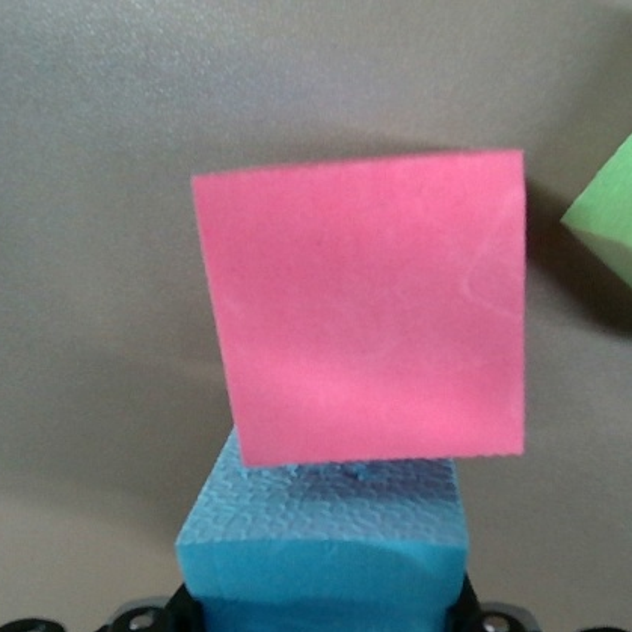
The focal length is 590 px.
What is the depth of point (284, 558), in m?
0.118
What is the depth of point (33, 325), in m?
0.178
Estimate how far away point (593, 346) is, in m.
0.174
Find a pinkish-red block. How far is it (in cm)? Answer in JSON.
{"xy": [368, 278], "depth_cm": 10.9}
